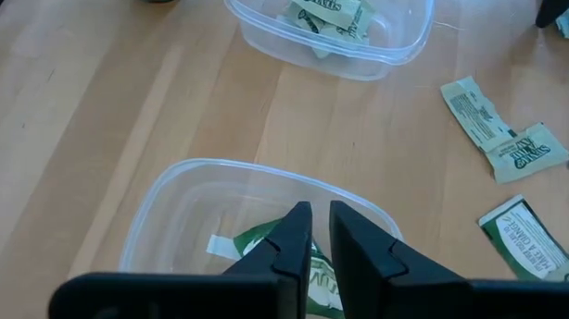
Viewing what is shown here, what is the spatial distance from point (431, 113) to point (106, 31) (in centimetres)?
27.2

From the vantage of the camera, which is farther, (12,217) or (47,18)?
(47,18)

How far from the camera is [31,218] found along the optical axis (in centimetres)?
19.8

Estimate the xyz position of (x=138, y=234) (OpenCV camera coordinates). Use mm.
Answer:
(-94, 48, 190)

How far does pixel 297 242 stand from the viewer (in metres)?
0.072

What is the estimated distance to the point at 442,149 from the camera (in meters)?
0.229

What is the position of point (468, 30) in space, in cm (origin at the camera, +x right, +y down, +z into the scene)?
(16.3, -11.5, 26.6)

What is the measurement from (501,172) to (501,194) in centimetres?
1.7

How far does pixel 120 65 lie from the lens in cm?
23.7

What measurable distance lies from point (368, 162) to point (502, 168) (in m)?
0.101

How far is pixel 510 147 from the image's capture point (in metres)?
0.229

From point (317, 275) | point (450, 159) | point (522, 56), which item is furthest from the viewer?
point (522, 56)

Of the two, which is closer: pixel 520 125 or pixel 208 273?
pixel 208 273

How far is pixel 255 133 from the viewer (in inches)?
8.86

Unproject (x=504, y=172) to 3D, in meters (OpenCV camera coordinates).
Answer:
(0.164, 0.010, 0.223)

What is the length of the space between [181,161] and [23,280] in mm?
122

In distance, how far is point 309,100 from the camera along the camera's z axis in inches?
9.30

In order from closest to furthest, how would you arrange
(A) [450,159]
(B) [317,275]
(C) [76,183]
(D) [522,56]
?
(B) [317,275], (C) [76,183], (A) [450,159], (D) [522,56]

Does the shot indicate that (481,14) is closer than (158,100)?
No

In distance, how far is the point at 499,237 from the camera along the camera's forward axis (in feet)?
0.689

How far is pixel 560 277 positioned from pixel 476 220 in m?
0.063

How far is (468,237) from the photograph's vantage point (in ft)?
0.687

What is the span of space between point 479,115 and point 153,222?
25.8 centimetres
